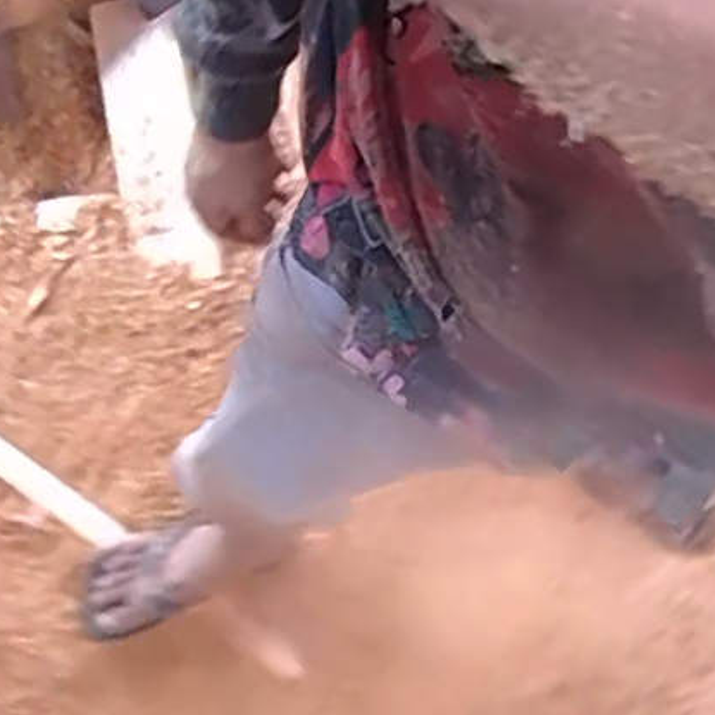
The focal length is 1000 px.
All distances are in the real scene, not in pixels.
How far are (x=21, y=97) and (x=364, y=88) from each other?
1.190 m

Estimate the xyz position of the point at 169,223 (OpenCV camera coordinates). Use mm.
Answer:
(-266, -191, 1384)

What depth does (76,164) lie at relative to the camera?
4.722 feet

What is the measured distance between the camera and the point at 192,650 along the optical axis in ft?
3.892

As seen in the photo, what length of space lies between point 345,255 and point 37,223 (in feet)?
3.246

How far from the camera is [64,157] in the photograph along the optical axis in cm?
143.8

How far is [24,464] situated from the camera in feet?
4.149

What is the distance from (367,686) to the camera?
3.920 ft

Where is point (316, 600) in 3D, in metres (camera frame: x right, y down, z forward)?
(-0.053, 0.288, 1.226)

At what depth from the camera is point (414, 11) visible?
0.350 meters

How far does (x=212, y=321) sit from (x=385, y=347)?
84.7 cm

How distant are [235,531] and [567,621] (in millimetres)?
409

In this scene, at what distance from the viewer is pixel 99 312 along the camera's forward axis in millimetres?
1354

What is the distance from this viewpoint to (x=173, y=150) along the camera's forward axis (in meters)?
1.400

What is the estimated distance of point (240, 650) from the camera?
1.194 m

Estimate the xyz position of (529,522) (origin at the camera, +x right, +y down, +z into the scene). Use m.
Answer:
(0.209, 0.202, 1.293)
